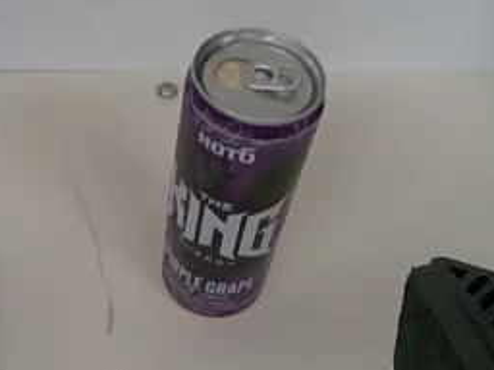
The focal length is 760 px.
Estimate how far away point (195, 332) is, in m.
0.399
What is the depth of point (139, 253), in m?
0.424
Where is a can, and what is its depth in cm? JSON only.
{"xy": [257, 85], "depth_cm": 29.3}
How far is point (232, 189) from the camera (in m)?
0.310
